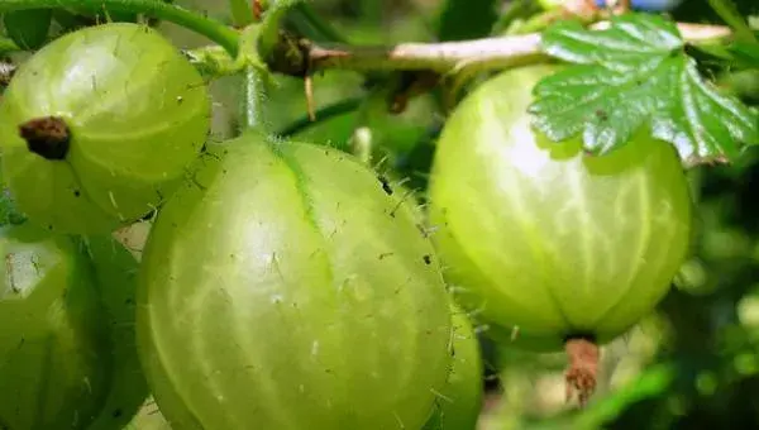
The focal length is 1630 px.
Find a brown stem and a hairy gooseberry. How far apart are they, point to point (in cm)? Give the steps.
Brown stem: at (444, 52), depth ≈ 13.2 cm
Hairy gooseberry: at (553, 223), depth ≈ 11.5 cm
Offset in the image plane ≈ 1.5 cm
Depth offset = 13.2 - 11.5 = 1.7 cm
Distance = √(offset in the image plane² + depth offset²) = √(1.5² + 1.7²) = 2.3 cm
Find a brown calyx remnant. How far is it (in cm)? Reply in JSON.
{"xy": [581, 367], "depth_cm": 11.5}
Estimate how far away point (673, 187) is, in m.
0.118
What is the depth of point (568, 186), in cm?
11.5
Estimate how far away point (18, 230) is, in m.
0.108
